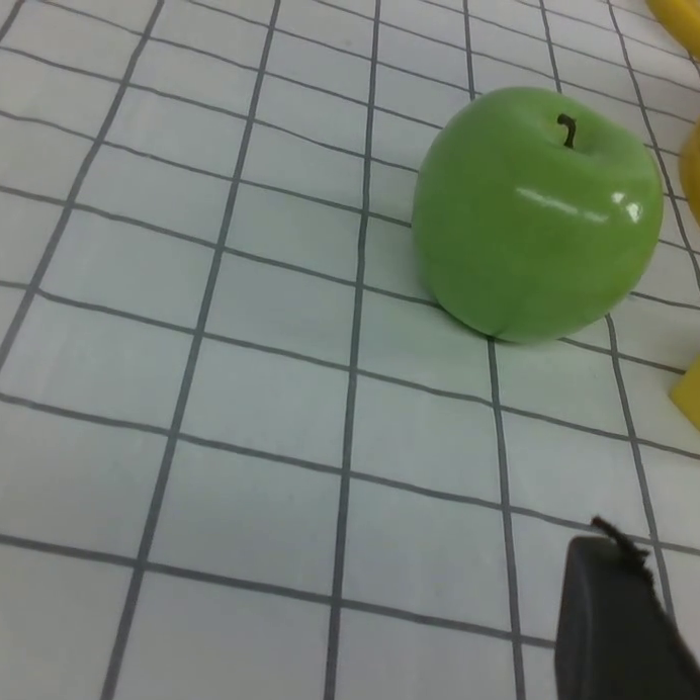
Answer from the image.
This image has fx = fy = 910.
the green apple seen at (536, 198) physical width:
8 cm
